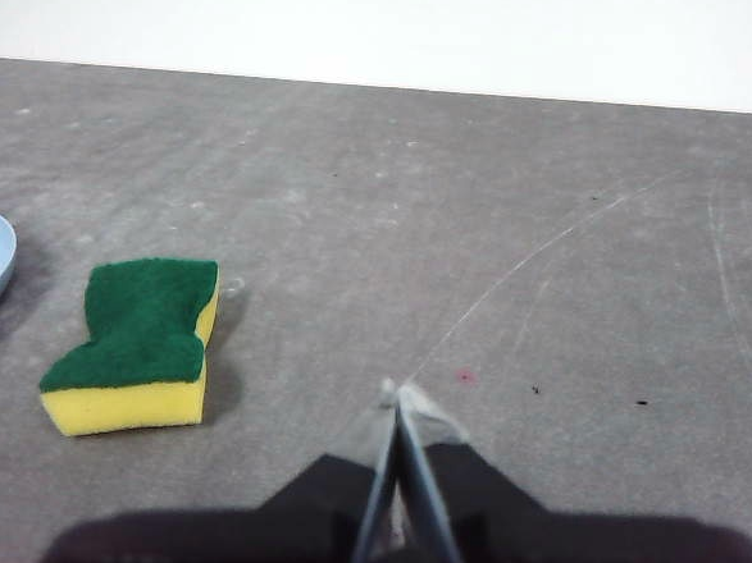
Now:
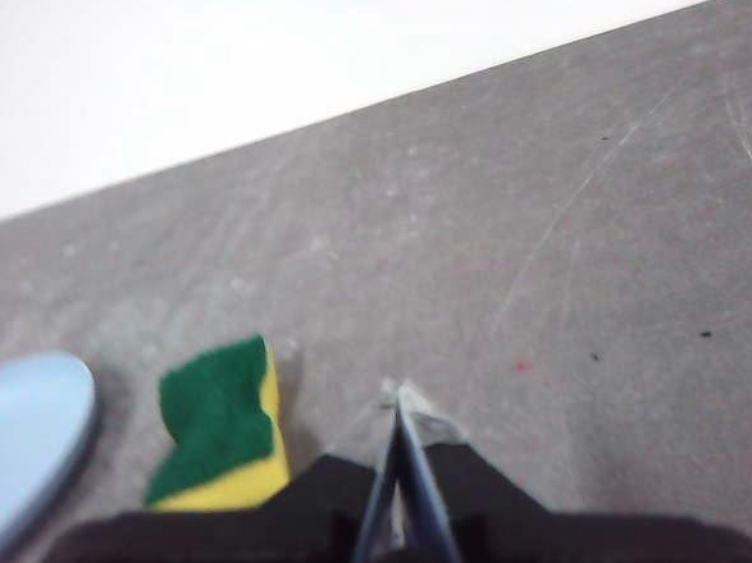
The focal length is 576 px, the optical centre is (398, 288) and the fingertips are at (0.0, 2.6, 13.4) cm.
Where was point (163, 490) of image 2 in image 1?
[66, 380]
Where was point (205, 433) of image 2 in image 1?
[129, 337]
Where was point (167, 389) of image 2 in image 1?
[98, 281]
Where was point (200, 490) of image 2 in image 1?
[108, 392]
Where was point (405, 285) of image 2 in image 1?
[371, 265]
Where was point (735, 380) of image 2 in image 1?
[658, 452]
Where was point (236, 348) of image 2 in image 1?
[186, 266]
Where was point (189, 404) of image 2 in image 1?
[119, 304]
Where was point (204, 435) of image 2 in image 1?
[127, 339]
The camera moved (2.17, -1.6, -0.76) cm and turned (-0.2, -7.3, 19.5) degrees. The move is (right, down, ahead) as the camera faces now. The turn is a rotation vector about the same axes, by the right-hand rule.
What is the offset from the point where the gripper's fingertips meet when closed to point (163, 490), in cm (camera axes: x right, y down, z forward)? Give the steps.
Same point in image 1: (66, 380)
Lens distortion: small
Without the rotation = (66, 380) rotated by (0.2, 7.3, -19.5) degrees = (202, 460)
Shift in x = 202 − 163 = 39 px
Pixels from centre = 202 − 398 = -196 px
Depth = (focal length × move right − pixels from centre × move ahead) / shift = (576 × 2.17 − (-196) × (-0.76)) / 39 = (1249.92 − 148.96) / 39 = 1100.96 / 39 = 28.2 cm
Right of the camera = (x − centre x) × depth / focal length = (163 − 398) × 28.2 / 576 = -11.5 cm
Down from the camera = (y − centre y) × depth / focal length = (490 − 288) × 28.2 / 576 = 9.9 cm
Offset = (right, down, depth) − fingertips = (-11.5, 9.9, 28.2) − (0.0, 2.6, 13.4) = (-11.5, 7.3, 14.8) cm
Between the fingers? no
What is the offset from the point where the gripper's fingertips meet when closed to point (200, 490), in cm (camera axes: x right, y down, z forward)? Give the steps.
Same point in image 1: (108, 392)
Lens distortion: small
Without the rotation = (108, 392) rotated by (0.2, 7.3, -19.5) degrees = (241, 459)
Shift in x = 241 − 200 = 41 px
Pixels from centre = 241 − 398 = -157 px
Depth = (focal length × move right − pixels from centre × move ahead) / shift = (576 × 2.17 − (-157) × (-0.76)) / 41 = (1249.92 − 119.32) / 41 = 1130.6 / 41 = 27.6 cm
Right of the camera = (x − centre x) × depth / focal length = (200 − 398) × 27.6 / 576 = -9.5 cm
Down from the camera = (y − centre y) × depth / focal length = (490 − 288) × 27.6 / 576 = 9.7 cm
Offset = (right, down, depth) − fingertips = (-9.5, 9.7, 27.6) − (0.0, 2.6, 13.4) = (-9.5, 7.1, 14.2) cm
Between the fingers? no
